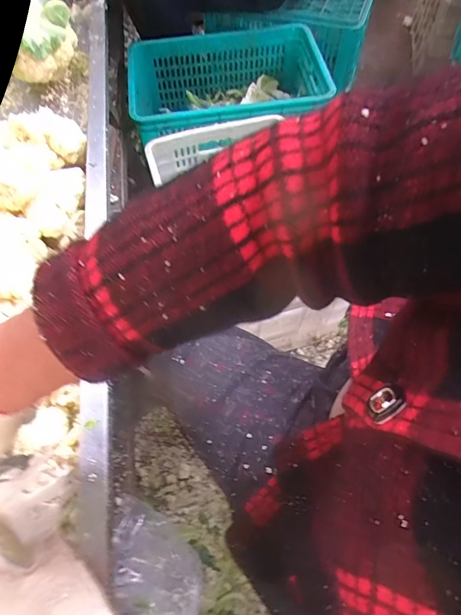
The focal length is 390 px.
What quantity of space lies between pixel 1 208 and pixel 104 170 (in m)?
0.17

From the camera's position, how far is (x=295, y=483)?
1.058ft

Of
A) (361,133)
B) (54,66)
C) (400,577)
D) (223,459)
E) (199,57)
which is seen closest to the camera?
(361,133)

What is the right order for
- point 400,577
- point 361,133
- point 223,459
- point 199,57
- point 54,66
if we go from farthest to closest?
point 199,57
point 54,66
point 223,459
point 400,577
point 361,133

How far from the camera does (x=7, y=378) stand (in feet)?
0.84

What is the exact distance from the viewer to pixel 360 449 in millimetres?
231

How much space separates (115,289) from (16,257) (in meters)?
0.40

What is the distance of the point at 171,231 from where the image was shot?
202mm

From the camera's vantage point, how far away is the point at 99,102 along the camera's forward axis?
0.74 metres

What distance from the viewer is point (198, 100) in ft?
3.95

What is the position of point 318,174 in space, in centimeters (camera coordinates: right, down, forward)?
(4.0, -6.1, 18.0)

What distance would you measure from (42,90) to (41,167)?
13.67 inches

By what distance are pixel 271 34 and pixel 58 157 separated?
903mm

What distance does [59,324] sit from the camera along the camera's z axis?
0.22 meters

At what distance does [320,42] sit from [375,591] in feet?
4.78

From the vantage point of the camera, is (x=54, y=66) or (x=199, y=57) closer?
(x=54, y=66)

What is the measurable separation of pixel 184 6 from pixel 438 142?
1.54 metres

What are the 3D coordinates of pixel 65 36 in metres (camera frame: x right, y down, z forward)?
(-0.339, -0.556, 0.809)

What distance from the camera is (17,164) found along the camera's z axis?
2.048 feet

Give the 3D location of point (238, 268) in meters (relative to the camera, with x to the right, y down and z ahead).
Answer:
(0.004, -0.020, 0.199)

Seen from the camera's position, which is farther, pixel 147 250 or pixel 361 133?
pixel 147 250

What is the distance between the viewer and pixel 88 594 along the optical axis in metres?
0.35
